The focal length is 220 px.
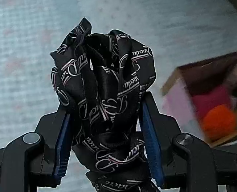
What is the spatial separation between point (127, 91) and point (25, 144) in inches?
2.19

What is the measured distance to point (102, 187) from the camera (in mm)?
115

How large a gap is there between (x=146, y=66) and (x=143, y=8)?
0.57m

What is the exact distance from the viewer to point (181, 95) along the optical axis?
438mm

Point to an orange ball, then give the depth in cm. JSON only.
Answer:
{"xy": [219, 120], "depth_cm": 44.4}

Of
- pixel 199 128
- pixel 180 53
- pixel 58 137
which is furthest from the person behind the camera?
pixel 180 53

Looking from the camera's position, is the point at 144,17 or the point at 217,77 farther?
the point at 144,17

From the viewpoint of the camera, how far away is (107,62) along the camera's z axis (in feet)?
0.38

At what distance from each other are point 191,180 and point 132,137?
5.5 centimetres

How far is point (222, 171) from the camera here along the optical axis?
0.08 m

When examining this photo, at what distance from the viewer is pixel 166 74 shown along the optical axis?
55.9cm

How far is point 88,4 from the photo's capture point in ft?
1.97

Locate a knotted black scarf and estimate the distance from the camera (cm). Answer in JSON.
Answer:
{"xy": [109, 106], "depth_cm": 11.0}

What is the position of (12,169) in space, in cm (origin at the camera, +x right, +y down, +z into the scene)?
(-3.5, 2.7, 6.8)

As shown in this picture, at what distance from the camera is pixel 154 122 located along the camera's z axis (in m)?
0.10

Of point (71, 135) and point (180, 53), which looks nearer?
point (71, 135)

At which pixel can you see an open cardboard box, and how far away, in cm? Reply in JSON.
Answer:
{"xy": [217, 95], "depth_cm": 50.2}

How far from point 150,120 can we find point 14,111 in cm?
43.8

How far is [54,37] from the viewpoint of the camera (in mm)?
543

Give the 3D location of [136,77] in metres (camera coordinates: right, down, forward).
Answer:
(0.009, -0.009, 0.115)
